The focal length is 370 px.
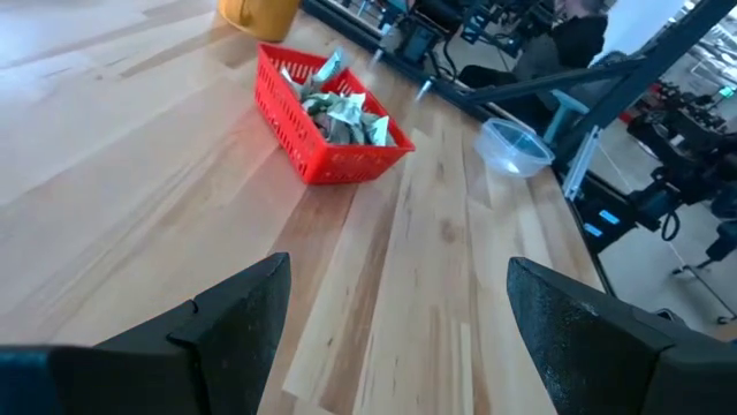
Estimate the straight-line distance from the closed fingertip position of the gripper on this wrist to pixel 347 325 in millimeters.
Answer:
161

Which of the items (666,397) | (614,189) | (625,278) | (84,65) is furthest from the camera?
(625,278)

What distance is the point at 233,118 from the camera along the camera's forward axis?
1.148 feet

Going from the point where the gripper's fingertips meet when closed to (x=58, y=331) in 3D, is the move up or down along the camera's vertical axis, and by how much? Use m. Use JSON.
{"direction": "down", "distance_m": 0.038}

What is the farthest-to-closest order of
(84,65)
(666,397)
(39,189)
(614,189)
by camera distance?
(614,189) → (84,65) → (39,189) → (666,397)

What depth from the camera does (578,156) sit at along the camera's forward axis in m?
0.735

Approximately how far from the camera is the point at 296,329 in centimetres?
23.6

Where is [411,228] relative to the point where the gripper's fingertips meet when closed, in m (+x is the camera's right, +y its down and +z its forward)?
(0.030, -0.002, 0.260)

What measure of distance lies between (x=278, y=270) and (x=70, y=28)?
371mm

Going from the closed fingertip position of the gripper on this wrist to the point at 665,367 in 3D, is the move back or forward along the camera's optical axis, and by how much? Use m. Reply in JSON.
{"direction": "back", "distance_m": 0.050}

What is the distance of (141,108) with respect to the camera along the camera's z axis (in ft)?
0.982

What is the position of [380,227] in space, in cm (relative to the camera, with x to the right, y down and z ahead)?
(0.9, 1.5, 34.6)

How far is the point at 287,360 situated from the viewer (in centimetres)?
22.0

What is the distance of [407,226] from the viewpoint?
36.8 centimetres

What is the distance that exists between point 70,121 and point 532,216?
52.6 cm

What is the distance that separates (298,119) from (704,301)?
384.5 cm

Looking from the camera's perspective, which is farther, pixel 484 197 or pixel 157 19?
pixel 484 197

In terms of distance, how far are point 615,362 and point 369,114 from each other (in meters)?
0.348

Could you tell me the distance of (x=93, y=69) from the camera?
303mm

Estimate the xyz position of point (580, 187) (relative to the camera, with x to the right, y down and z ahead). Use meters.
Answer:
(0.463, -0.053, 0.820)

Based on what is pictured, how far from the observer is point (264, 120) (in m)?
0.371

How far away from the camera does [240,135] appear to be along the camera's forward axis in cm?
33.8

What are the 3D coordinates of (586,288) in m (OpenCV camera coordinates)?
(0.049, 0.018, 0.084)

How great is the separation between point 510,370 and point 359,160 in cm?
21.7

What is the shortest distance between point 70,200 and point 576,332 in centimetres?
26.7

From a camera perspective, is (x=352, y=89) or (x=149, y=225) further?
(x=352, y=89)
